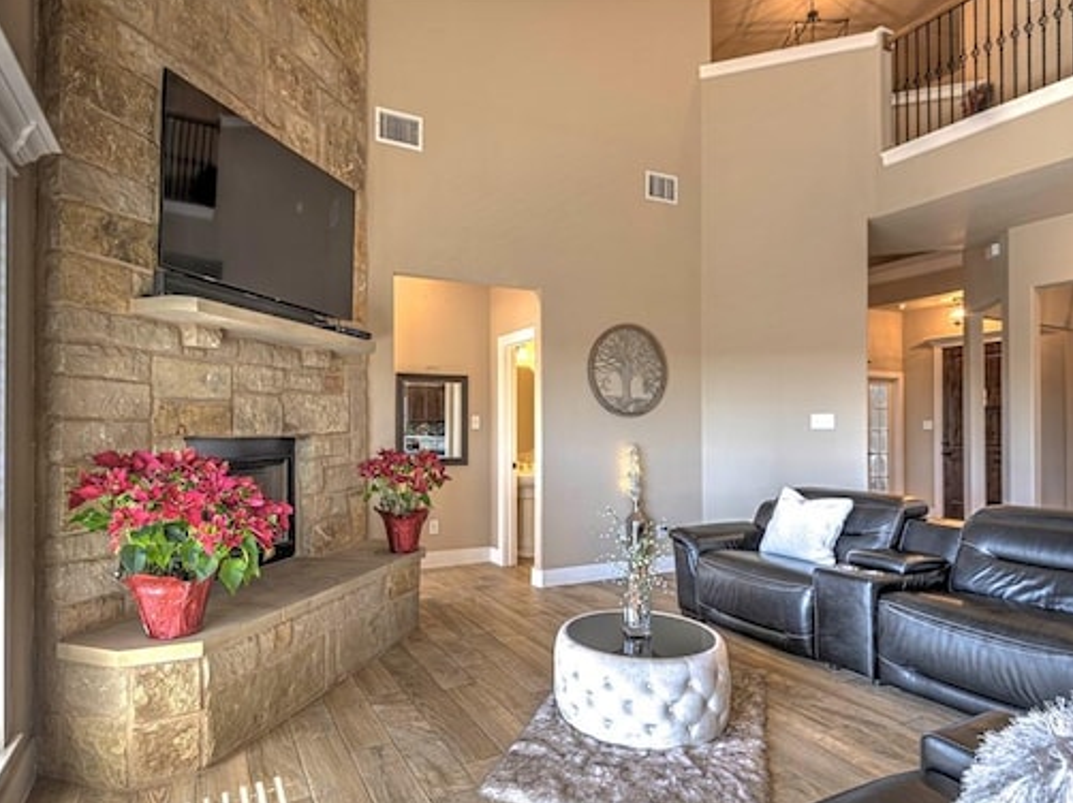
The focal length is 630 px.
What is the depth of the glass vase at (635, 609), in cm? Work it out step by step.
Endpoints: (637, 572), (636, 638)
Actual span ≈ 27.4 cm
Span in the image = √((637 - 636)² + (638 - 572)²) = 66 px
Distance = focal length · actual span / span in the image = 630 · 27.4 / 66 = 261.5 cm
